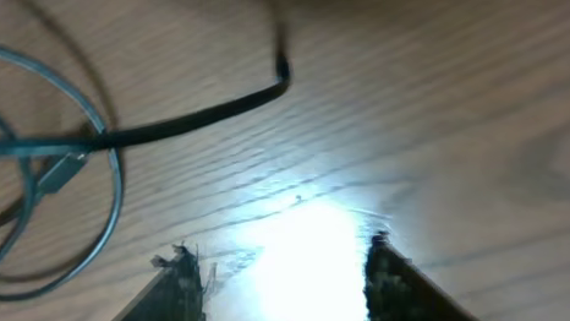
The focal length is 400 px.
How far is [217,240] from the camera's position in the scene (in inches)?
8.45

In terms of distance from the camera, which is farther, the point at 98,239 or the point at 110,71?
the point at 98,239

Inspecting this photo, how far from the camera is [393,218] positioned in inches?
8.14

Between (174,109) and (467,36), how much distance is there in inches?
5.60

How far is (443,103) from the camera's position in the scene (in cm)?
18.8

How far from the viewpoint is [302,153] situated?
19.8cm

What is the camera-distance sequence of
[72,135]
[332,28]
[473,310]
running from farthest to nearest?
[473,310] > [72,135] > [332,28]

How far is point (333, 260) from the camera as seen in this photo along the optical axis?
0.215 meters

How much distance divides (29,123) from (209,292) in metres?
0.131

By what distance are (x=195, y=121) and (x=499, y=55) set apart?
0.146 metres

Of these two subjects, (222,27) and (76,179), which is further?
(76,179)

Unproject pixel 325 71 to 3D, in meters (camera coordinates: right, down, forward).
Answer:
(0.019, -0.042, 0.186)

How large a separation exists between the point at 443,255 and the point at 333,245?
0.188ft

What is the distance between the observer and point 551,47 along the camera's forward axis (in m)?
0.179

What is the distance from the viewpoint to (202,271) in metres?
0.221

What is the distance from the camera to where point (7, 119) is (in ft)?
0.654

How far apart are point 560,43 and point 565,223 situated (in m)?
0.089

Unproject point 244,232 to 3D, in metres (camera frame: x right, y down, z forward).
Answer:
(-0.022, 0.038, 0.212)

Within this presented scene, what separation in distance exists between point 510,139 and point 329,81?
0.091 meters

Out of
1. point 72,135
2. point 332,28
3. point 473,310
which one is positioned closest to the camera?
point 332,28

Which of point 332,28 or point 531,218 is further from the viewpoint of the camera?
point 531,218

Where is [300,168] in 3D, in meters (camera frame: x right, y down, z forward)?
(0.008, 0.004, 0.200)

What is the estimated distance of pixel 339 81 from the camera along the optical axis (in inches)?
7.37
